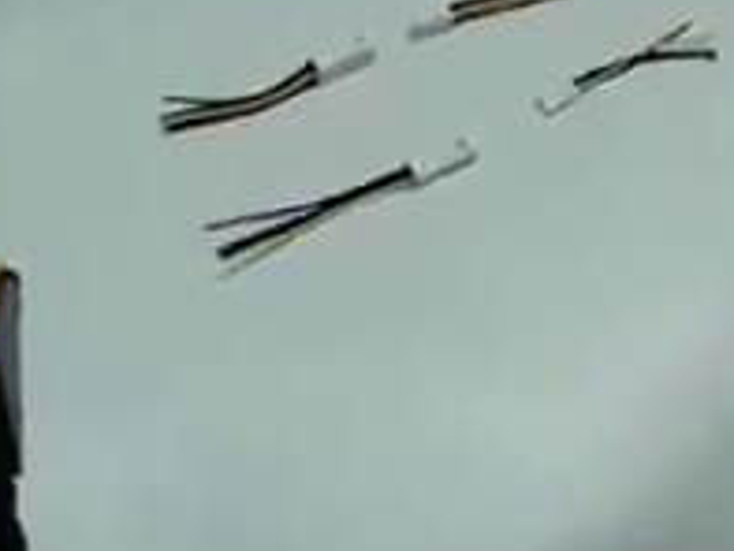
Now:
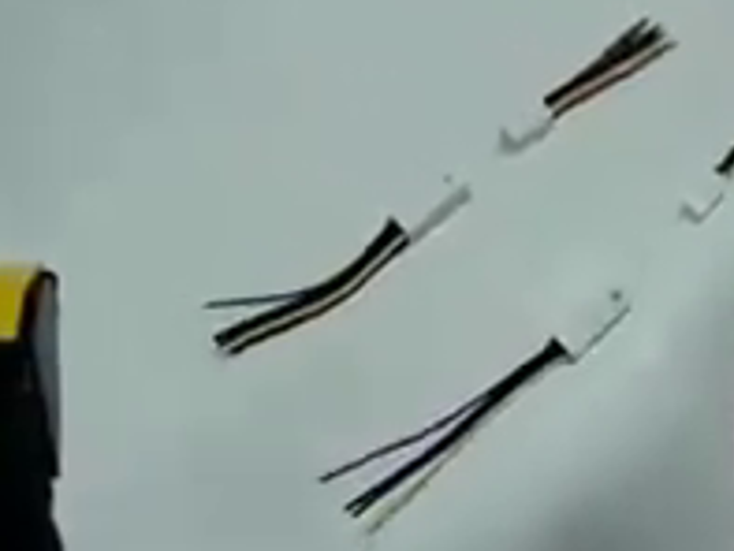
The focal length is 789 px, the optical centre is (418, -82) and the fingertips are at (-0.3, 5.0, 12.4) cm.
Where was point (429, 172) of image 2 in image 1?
[348, 31]
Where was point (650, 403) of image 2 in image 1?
[471, 228]
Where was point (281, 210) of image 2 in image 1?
[233, 45]
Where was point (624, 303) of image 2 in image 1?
[468, 152]
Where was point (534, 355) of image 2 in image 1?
[388, 173]
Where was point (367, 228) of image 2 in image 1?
[292, 64]
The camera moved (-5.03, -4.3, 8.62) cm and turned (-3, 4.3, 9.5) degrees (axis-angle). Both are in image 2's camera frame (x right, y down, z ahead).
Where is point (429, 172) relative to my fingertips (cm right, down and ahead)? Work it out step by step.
In image 1: (348, 31)
Lens distortion: small
Corrected for the turn = (348, 31) rotated by (3, -4.3, -9.5) degrees = (305, 5)
Shift in y = 5 - 172 = -167 px
Pixels from centre = 5 - (-82) = 87 px
Depth = (focal length * move down - pixels from centre * move ahead) / shift = (789 * (-4.3) - 87 * 8.62) / (-167) = (-3392.7 - 749.94) / (-167) = -4142.64 / (-167) = 24.8 cm
Right of the camera: about 0.3 cm
Down from the camera: about 8.3 cm
From the fingertips = (right, down, depth) - fingertips = (0.3, 8.3, 24.8) - (-0.3, 5.0, 12.4) = (0.6, 3.3, 12.4) cm
Between the fingers? no
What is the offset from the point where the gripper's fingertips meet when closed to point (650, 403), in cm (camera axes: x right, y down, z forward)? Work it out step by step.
In image 1: (471, 228)
Lens distortion: too large to triangulate
Estimated depth: about 18.6 cm
Right of the camera: about 6.6 cm
Down from the camera: about 13.8 cm
From the fingertips = (right, down, depth) - fingertips = (6.6, 13.8, 18.6) - (-0.3, 5.0, 12.4) = (6.9, 8.8, 6.2) cm
Between the fingers? no
